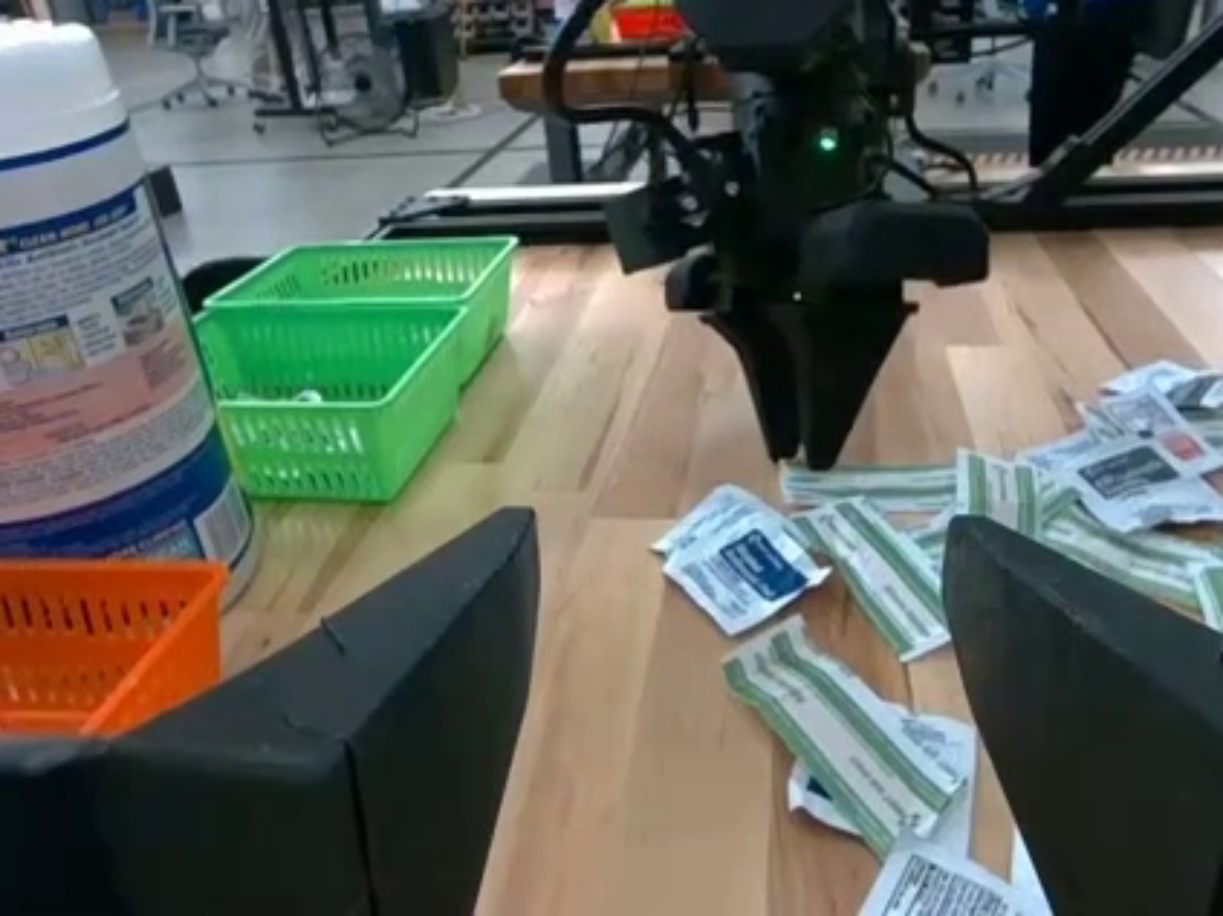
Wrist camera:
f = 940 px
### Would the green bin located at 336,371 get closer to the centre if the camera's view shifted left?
yes

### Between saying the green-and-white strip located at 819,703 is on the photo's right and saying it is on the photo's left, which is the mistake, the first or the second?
the second

